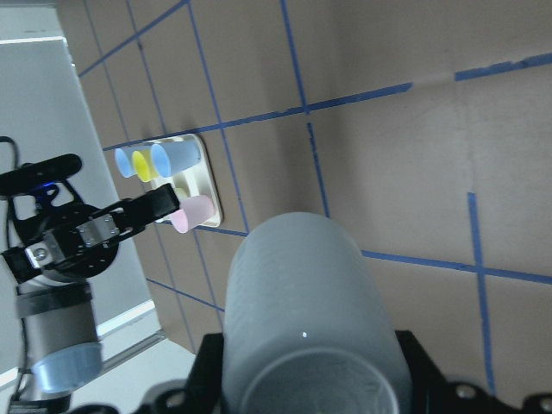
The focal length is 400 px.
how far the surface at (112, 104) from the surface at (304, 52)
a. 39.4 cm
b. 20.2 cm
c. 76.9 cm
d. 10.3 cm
c
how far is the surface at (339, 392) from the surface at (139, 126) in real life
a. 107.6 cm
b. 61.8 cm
a
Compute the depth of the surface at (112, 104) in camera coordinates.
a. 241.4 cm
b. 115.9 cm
b
